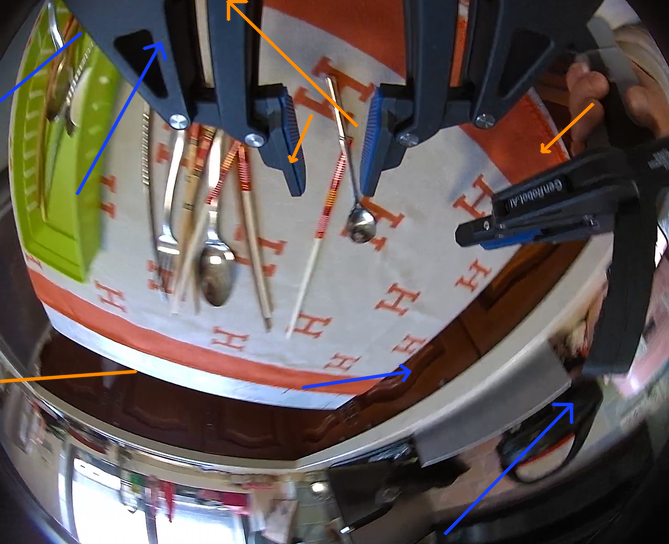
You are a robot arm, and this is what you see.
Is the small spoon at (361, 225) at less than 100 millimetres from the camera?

no

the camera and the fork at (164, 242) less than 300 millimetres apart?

yes

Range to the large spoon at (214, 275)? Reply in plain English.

About 214 millimetres from the camera.

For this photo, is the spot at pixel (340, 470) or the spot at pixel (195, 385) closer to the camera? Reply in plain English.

The spot at pixel (195, 385) is nearer the lens.

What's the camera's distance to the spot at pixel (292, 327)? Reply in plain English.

That's 296 millimetres.

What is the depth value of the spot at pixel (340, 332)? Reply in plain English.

It's 321 millimetres away.

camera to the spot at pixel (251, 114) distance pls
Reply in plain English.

That's 69 millimetres.

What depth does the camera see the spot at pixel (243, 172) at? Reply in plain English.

Its depth is about 178 millimetres.

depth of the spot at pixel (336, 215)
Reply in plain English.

Around 218 millimetres.

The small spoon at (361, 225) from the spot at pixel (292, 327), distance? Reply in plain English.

Roughly 155 millimetres.

